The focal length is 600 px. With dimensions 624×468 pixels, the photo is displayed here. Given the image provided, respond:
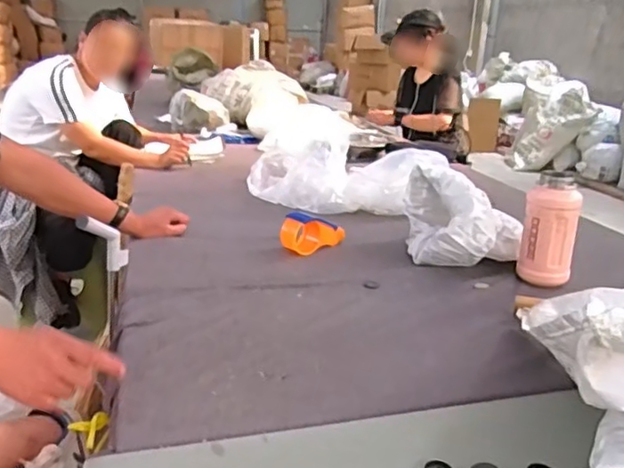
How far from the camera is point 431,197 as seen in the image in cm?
126.2

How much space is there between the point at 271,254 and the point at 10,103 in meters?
1.223

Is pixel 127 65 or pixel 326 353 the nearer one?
pixel 326 353

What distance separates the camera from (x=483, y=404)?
2.568 ft

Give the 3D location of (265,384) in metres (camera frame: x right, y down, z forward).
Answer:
(-0.063, 0.205, 0.812)

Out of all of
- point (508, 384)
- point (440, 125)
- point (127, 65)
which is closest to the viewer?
point (508, 384)

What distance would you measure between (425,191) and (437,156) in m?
0.277

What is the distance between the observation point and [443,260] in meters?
1.160

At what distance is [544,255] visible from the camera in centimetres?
109.9

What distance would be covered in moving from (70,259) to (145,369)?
1235 millimetres

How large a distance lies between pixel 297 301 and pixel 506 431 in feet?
1.410

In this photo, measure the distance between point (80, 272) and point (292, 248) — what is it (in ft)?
3.705

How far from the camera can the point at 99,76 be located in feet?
6.600

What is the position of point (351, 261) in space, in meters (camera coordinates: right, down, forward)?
(0.081, 0.056, 1.229)

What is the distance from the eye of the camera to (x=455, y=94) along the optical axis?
8.355 ft

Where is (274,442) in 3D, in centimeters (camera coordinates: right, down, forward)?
(-4.4, 24.8, 70.9)

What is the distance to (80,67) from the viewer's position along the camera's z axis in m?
1.978

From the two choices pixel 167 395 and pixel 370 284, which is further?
pixel 370 284

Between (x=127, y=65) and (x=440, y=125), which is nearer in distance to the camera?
(x=127, y=65)

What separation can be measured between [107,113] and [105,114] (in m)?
0.015

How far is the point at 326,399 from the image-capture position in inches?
31.13

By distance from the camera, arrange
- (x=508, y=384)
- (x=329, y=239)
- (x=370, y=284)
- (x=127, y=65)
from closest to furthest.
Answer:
1. (x=508, y=384)
2. (x=370, y=284)
3. (x=329, y=239)
4. (x=127, y=65)

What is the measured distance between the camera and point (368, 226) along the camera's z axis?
1429 millimetres
